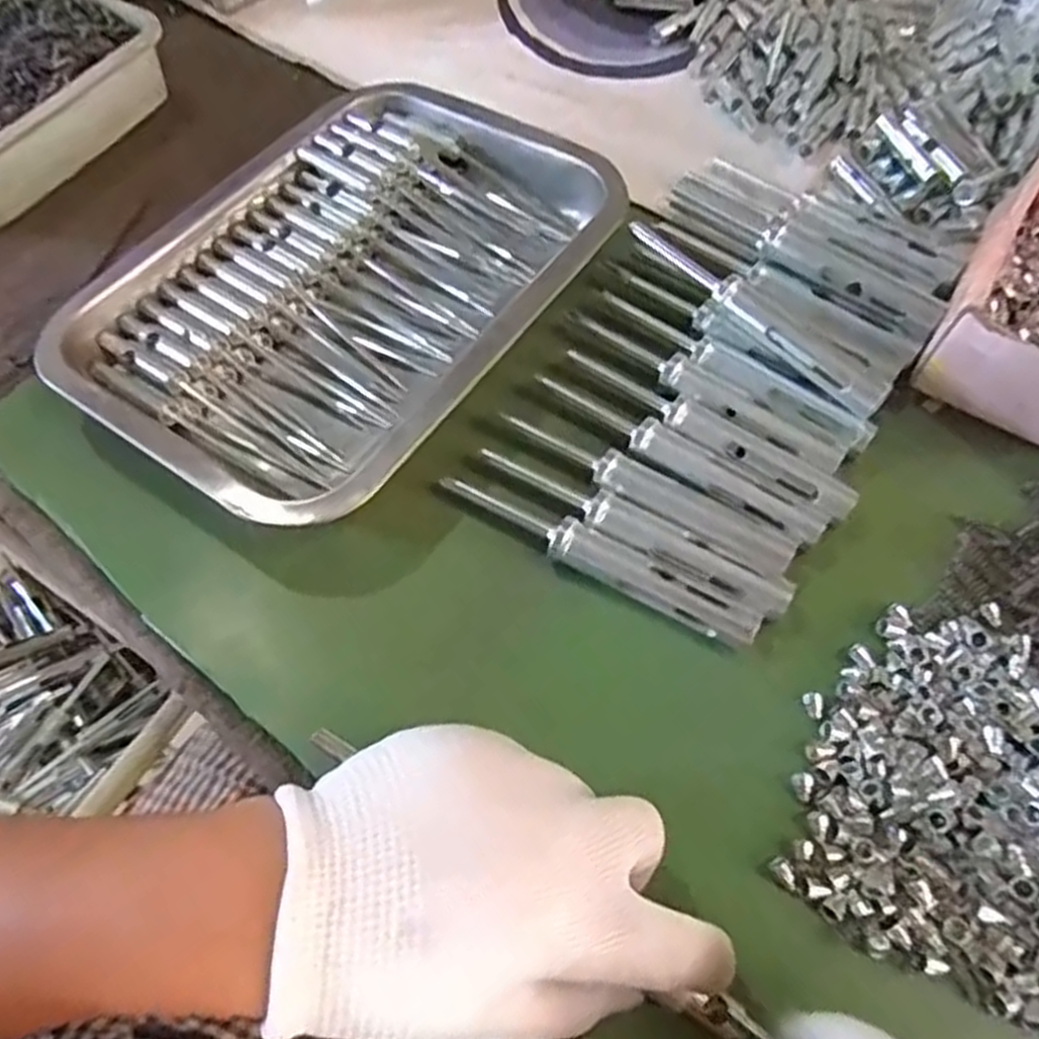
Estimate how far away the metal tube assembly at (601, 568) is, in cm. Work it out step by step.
Endpoints: (444, 479), (755, 636)
Actual span ~ 14.3 cm
Span in the image = sqrt((755 - 444)**2 + (636 - 479)**2) = 348 px
Focal length ~ 800 px
Distance = focal length * actual span / span in the image = 800 * 14.3 / 348 = 32.9 cm
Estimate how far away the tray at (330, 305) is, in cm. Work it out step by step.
Endpoints: (492, 112), (161, 467)
Actual span ~ 24.0 cm
Span in the image = sqrt((492 - 161)**2 + (467 - 112)**2) = 485 px
Distance = focal length * actual span / span in the image = 800 * 24.0 / 485 = 39.6 cm
